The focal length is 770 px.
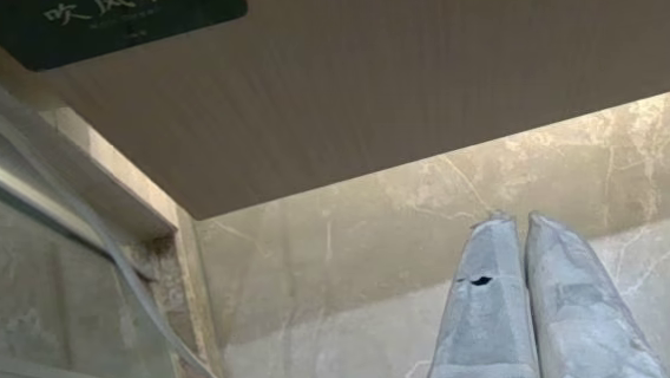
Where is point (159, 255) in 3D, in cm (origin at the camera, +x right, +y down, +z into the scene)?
(-16.1, 6.6, 74.0)

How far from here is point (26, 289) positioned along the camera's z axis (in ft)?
1.66

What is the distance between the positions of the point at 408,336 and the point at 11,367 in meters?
0.37

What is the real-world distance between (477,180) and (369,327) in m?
0.18

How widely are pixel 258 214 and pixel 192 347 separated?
0.15 m

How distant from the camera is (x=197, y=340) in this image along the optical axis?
2.344 ft

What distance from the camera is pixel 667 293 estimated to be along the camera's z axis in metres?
0.68

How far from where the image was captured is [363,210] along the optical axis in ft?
2.51

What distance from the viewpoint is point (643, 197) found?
2.349 feet

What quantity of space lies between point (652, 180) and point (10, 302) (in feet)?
1.85

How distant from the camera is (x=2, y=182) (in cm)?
51.3

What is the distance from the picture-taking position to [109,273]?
651mm

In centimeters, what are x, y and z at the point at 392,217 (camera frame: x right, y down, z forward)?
(5.8, 3.1, 75.5)

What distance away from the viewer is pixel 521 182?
744 mm

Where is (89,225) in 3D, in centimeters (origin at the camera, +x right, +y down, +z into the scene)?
(-18.8, 3.1, 62.5)

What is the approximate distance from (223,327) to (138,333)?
0.10 meters

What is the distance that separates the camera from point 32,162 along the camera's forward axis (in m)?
0.55
